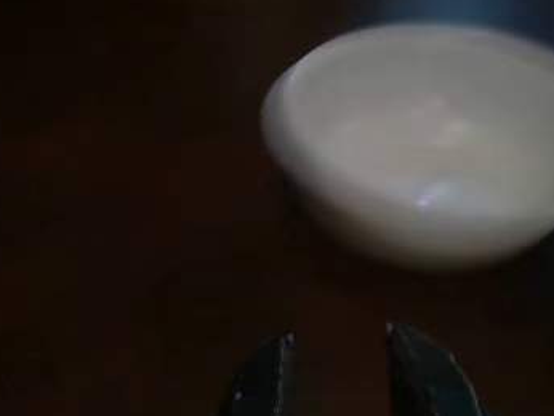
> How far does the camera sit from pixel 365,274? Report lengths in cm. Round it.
Looks like 24 cm.
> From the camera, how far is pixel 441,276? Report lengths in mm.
243 mm from the camera.
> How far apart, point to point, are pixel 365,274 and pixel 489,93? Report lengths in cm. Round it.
It comes to 10 cm.
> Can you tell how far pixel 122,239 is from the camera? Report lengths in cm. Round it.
I'd say 26 cm.
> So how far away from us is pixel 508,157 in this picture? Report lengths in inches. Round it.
I'd estimate 11 in.
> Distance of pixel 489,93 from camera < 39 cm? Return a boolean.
true
